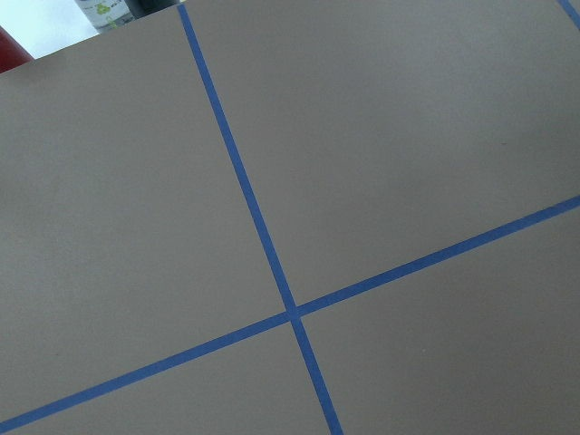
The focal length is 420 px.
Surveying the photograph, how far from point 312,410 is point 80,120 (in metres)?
0.397

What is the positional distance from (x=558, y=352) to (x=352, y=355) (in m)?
0.176

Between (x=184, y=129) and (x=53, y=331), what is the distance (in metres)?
0.244

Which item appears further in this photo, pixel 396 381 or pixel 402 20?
pixel 402 20

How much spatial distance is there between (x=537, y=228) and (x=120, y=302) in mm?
404

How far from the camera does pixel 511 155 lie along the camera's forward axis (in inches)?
16.38

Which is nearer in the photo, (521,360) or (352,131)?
(521,360)

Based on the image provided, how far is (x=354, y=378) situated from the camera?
37.2 centimetres

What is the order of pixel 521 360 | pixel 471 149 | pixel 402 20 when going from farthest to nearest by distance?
pixel 402 20
pixel 471 149
pixel 521 360

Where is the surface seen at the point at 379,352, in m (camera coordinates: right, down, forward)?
(0.079, 0.118, 0.376)

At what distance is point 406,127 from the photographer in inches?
17.17

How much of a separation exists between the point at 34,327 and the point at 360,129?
1.258 feet

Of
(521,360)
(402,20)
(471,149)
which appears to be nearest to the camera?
(521,360)

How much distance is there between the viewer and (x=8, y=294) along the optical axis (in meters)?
0.427

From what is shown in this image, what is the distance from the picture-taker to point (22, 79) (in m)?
0.504

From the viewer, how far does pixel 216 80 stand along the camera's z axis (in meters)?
0.476

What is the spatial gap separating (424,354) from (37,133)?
47.4 centimetres

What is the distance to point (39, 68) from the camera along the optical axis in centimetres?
50.6

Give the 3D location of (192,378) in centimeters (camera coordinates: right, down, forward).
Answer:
(-9.0, 14.5, 38.6)

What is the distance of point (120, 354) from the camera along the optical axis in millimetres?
399

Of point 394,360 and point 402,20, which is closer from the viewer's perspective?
point 394,360

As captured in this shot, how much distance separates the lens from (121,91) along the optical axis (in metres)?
0.485

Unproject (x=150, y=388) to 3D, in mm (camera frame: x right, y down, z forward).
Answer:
(-128, 155, 387)
